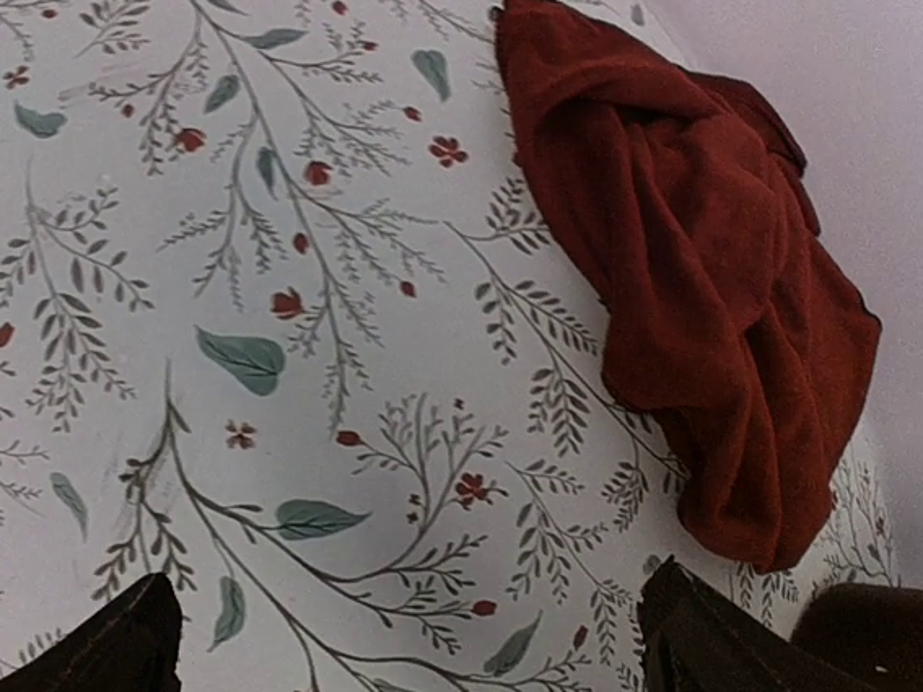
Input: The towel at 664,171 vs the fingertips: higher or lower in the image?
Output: The towel at 664,171 is higher in the image.
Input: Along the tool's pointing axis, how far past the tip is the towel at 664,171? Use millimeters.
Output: Looks like 187mm.
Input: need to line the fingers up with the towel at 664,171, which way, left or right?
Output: Right!
